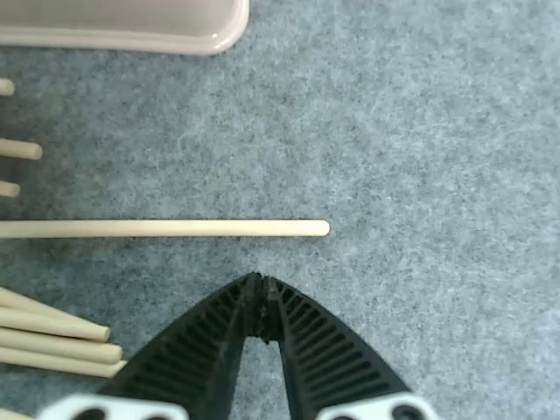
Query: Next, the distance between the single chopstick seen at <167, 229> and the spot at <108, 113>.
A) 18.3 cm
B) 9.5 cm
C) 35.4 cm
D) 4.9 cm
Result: D
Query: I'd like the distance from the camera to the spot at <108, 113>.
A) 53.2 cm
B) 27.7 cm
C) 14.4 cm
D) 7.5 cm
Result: C
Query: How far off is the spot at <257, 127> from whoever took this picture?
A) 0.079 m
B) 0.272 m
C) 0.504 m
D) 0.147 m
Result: D
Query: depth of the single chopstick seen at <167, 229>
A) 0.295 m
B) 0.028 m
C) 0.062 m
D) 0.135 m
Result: D
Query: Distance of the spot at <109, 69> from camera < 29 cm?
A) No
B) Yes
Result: B
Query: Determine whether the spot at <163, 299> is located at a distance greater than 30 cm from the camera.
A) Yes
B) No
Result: B
